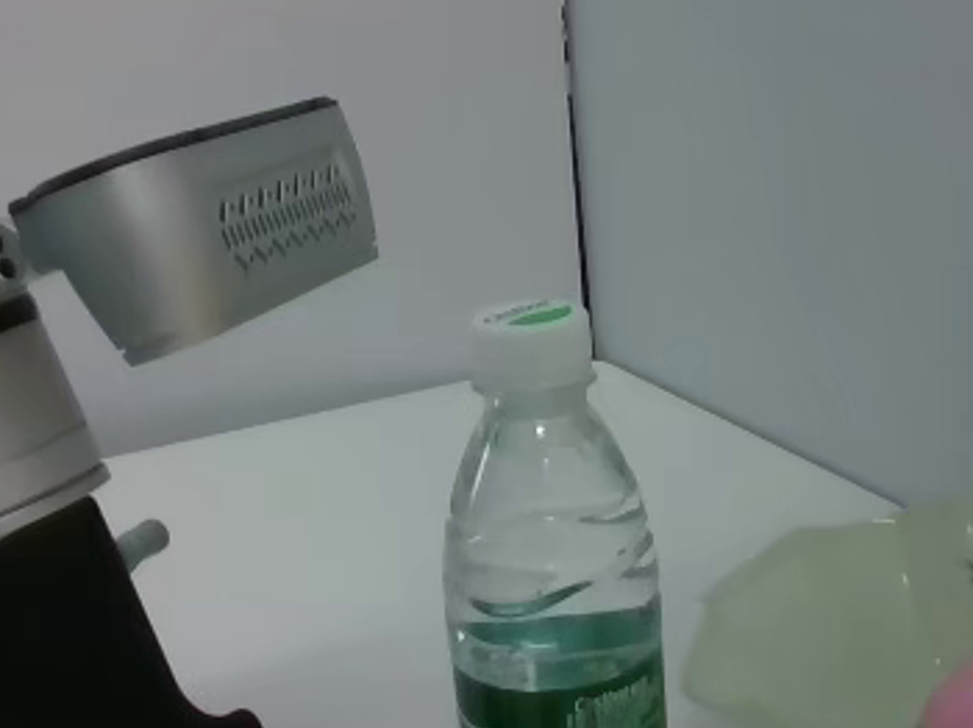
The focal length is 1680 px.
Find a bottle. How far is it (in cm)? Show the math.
Pixel: (554, 596)
Edge pixels: (448, 632), (658, 615)
Size in the image = √((658 − 448)² + (632 − 615)²) = 211 px
Actual size ≈ 5.8 cm
Distance = focal length × actual size / size in the image = 1680 × 5.8 / 211 = 46.2 cm
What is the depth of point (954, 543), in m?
0.599
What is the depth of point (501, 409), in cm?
44.1
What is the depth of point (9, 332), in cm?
37.0
